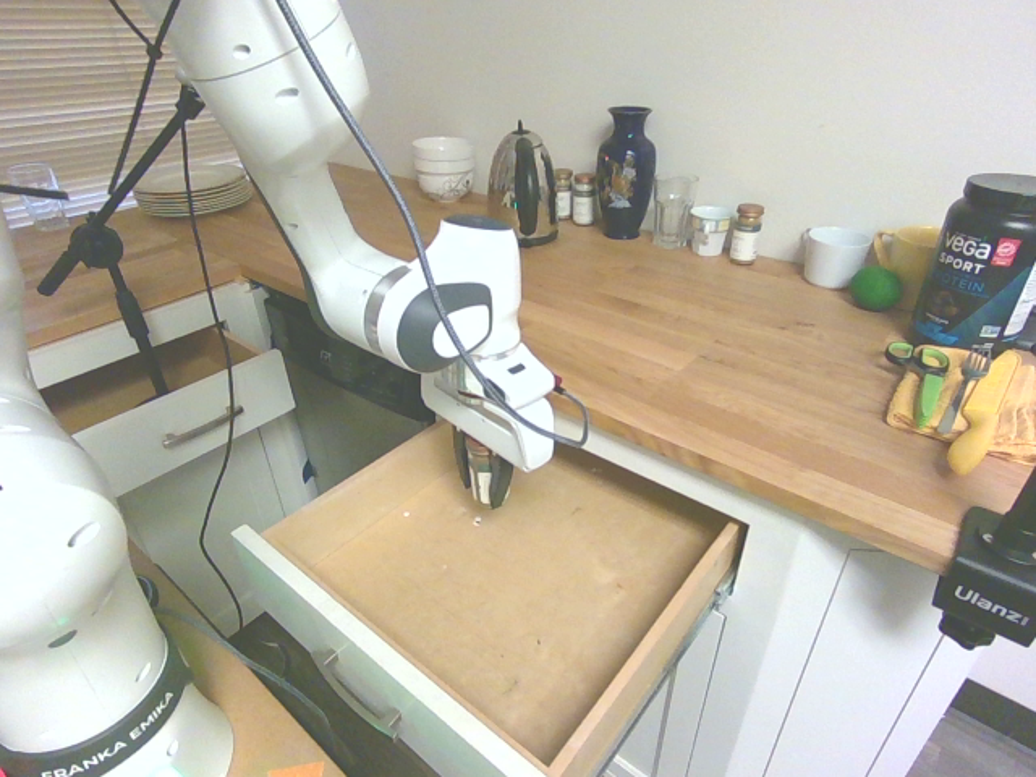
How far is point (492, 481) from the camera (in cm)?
75.4
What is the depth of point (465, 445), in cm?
77.3
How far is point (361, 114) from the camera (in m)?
0.440
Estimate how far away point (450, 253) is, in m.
0.584
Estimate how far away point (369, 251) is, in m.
0.624
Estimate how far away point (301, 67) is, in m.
0.387
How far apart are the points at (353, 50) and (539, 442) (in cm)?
39.6
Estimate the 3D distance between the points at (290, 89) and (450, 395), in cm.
40.7
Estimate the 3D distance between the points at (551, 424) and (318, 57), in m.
0.404
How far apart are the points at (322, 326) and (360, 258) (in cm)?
8.1
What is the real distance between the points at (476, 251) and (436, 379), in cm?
21.3
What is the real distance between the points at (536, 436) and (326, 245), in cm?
27.8
